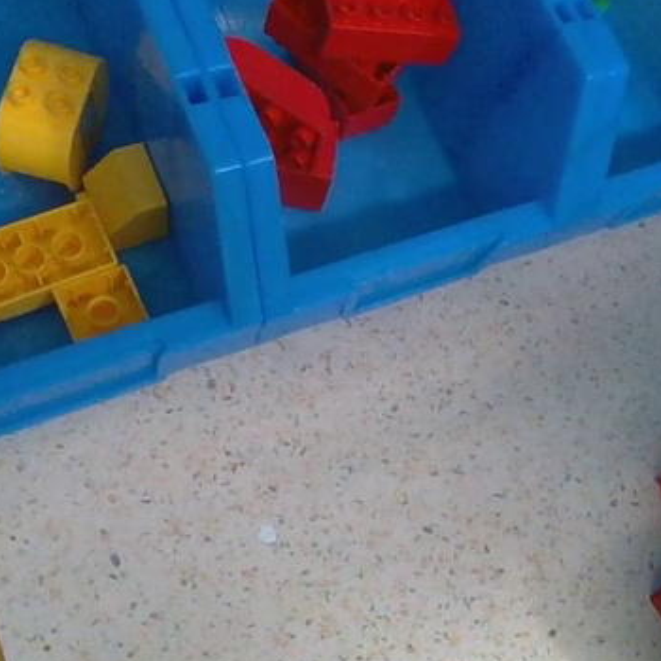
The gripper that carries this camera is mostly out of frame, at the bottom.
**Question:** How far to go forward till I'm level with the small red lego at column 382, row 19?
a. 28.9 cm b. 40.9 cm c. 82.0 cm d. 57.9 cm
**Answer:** a

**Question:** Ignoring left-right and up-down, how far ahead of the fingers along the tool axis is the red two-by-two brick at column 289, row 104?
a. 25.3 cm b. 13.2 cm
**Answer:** a

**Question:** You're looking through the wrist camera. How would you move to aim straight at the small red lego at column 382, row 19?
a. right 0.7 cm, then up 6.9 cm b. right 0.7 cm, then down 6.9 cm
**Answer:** a

